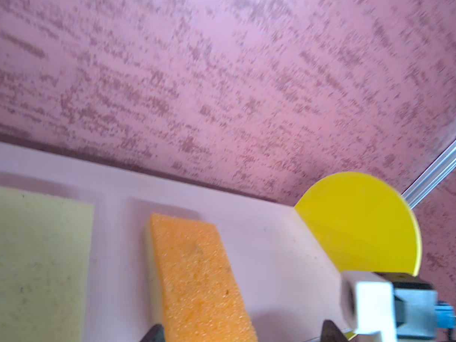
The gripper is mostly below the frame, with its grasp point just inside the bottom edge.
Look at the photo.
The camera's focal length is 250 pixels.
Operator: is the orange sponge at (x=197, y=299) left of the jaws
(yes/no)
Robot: Yes
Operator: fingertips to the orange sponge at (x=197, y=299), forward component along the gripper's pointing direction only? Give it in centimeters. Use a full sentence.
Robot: In the pointing direction, the distance still to close between the jaws and the orange sponge at (x=197, y=299) is 6.8 cm.
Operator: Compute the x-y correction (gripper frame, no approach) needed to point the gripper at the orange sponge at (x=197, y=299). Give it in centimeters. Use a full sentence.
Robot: In the gripper frame, pointing the fingers straight at the orange sponge at (x=197, y=299) calls for a shift of 3.4 cm to the left and 6.1 cm down.
